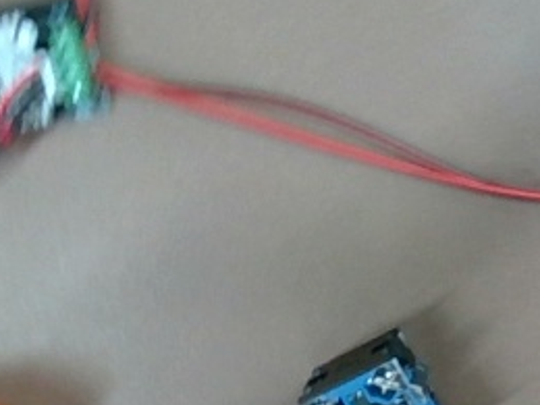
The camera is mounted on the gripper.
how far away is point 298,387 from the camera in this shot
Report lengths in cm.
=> 26.6
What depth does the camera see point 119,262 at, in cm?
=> 26.9
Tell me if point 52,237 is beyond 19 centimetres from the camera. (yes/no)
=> yes
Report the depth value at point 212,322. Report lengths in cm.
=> 26.7
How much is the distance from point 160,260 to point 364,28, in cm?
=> 9.8
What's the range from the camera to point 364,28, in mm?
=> 240
